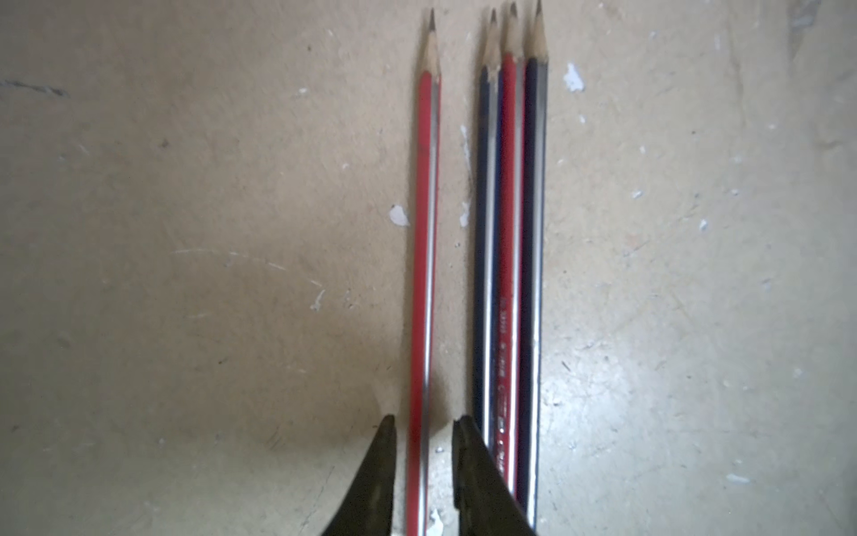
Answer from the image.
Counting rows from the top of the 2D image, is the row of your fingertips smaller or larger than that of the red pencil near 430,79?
larger

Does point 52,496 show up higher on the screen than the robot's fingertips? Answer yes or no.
no

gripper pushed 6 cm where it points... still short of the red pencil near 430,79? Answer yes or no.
no

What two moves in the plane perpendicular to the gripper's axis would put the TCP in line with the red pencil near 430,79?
0.1 cm to the right; 9.4 cm up

